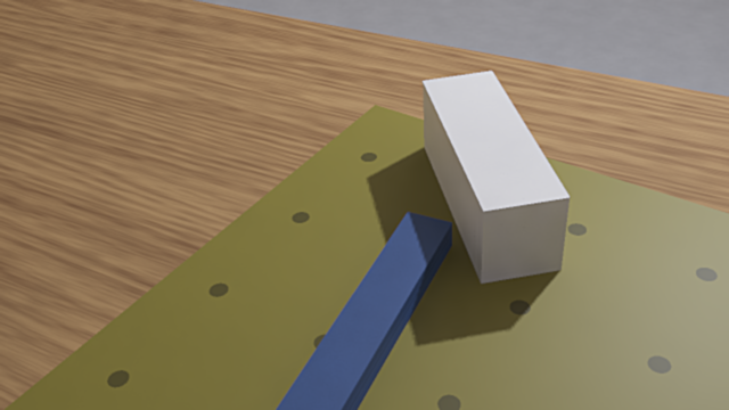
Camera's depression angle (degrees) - 38 deg
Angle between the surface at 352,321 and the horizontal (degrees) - 0 deg
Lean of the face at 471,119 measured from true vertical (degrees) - 90 deg
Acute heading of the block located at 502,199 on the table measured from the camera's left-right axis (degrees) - 80 deg
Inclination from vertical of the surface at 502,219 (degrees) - 0 deg
